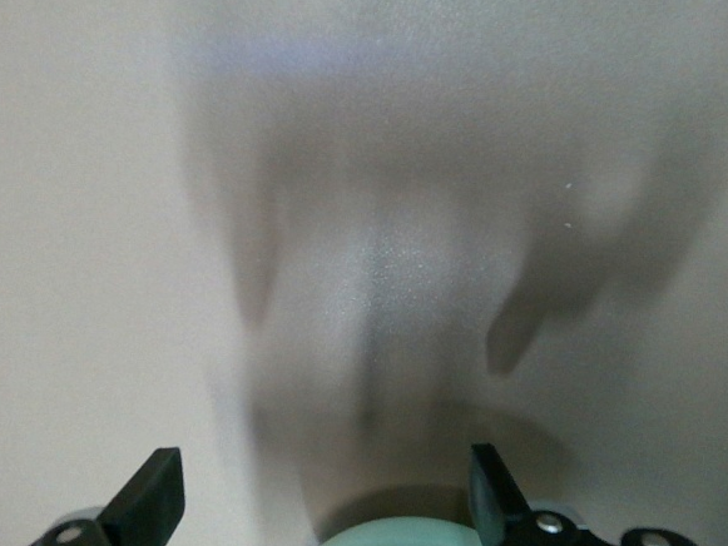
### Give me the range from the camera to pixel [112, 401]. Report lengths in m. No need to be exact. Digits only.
0.21

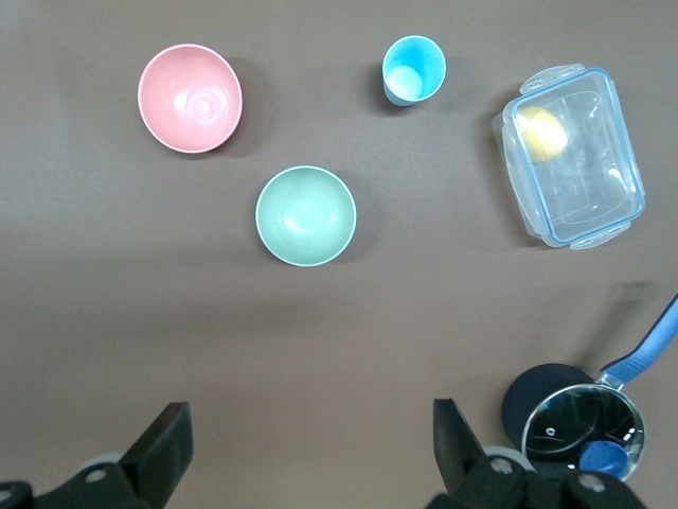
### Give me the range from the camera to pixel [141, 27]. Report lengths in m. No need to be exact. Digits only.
0.56

